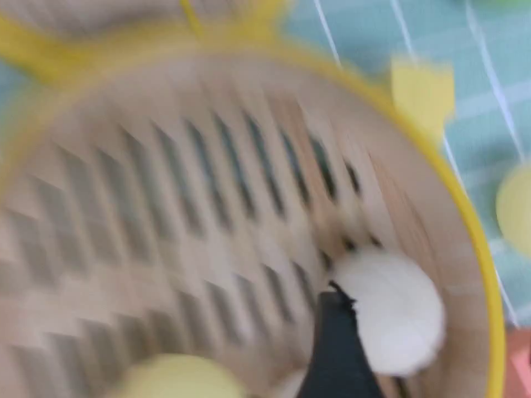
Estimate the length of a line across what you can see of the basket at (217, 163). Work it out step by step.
Physical span: about 14.3 cm
Edges: (223, 31), (223, 364)
Span in pixels = 364 - 31 = 333 px
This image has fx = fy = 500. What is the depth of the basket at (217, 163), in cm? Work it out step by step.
Distance from the camera = focal length * physical span / span in pixels = 500 * 14.3 / 333 = 21.5 cm
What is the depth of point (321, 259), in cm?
23.3
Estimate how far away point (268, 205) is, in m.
0.23
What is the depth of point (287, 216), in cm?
23.2
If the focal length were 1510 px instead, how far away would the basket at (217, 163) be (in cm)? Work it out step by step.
Distance from the camera = focal length * physical span / span in pixels = 1510 * 14.3 / 333 = 64.8 cm
